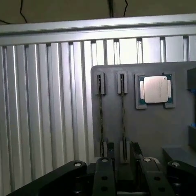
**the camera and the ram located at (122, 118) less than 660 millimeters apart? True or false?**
true

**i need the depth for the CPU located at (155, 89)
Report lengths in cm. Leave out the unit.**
24.9

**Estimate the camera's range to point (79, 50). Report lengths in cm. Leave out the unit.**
28.5

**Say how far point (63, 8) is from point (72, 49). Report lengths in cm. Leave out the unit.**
99.2

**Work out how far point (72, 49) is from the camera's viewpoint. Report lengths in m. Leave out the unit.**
0.289

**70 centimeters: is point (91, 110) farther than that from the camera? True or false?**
false

